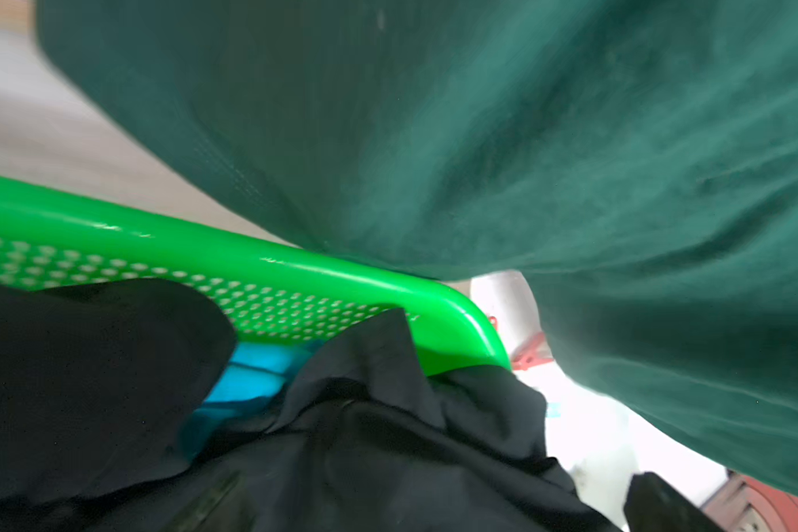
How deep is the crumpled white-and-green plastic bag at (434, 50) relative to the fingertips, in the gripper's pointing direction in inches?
No crumpled white-and-green plastic bag in this image.
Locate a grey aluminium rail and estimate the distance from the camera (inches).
Can't see any grey aluminium rail.
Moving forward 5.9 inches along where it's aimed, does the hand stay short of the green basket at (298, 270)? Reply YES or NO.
NO.
